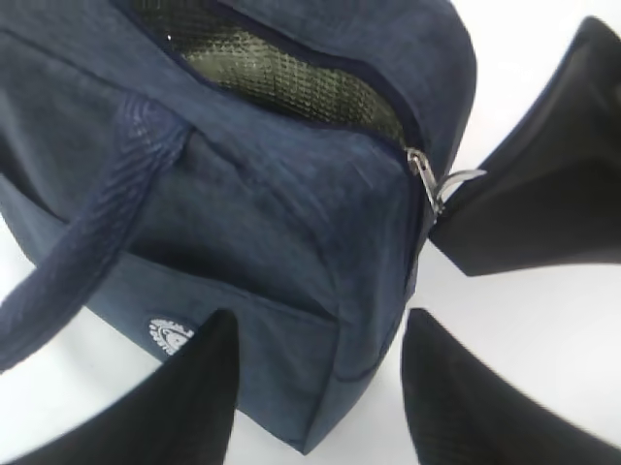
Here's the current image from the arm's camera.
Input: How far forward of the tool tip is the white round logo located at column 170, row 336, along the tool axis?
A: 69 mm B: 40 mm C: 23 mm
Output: A
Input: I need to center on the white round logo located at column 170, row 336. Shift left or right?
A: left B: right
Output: A
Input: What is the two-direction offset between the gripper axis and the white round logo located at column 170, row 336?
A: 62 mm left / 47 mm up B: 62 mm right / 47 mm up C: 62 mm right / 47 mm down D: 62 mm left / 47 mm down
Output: D
